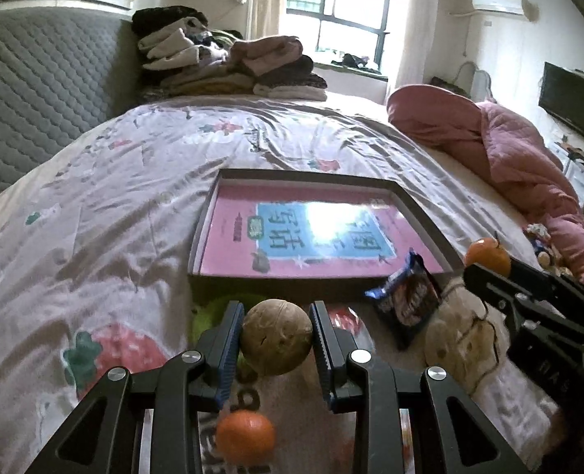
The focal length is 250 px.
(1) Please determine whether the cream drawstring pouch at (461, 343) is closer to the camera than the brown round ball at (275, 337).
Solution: No
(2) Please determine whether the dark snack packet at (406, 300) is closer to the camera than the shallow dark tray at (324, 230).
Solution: Yes
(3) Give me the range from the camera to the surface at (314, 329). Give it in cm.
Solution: 9.9
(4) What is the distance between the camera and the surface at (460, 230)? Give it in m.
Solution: 0.358
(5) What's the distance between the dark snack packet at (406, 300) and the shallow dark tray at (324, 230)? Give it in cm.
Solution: 15.1
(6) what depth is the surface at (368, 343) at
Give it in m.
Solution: 0.151
